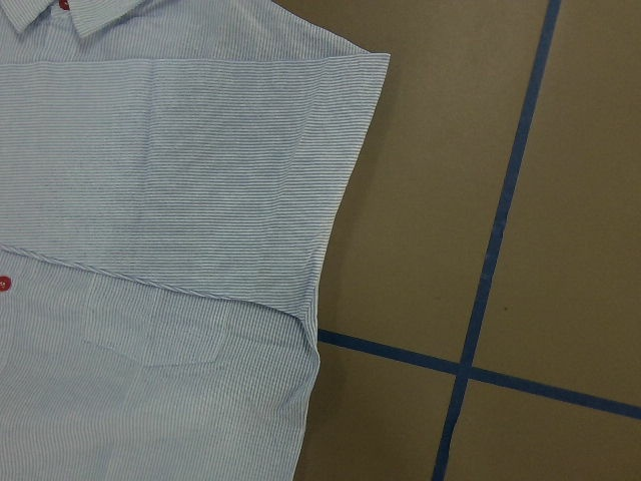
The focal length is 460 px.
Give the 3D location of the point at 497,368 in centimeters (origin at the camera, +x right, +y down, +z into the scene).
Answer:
(14.3, 10.5, 37.6)

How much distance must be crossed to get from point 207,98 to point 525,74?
263mm

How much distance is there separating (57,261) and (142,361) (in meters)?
0.108

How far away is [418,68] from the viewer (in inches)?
15.09

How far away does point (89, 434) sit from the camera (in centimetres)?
35.8

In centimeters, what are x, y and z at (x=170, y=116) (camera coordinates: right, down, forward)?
(-12.5, -10.1, 38.3)

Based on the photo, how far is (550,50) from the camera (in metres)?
0.382

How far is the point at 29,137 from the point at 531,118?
1.363ft

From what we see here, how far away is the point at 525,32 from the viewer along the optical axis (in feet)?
1.257

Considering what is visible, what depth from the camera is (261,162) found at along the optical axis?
1.253 feet

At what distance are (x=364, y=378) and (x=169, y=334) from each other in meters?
0.162

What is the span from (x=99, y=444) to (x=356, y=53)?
1.217 ft

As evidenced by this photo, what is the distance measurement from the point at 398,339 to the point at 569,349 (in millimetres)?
139

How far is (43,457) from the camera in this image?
359 millimetres

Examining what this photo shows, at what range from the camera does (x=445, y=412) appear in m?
0.376

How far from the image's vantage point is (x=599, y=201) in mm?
378

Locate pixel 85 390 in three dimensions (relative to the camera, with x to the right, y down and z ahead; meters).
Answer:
(-0.187, 0.120, 0.366)

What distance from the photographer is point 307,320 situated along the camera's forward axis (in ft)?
1.197
